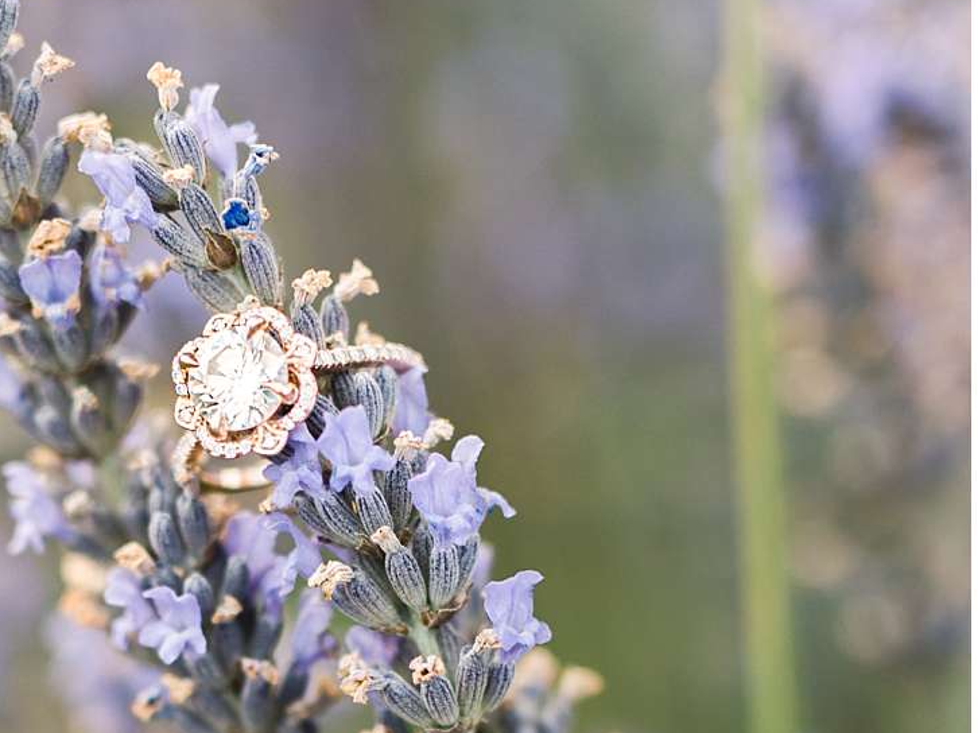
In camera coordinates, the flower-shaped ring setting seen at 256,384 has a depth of 0.22 meters.
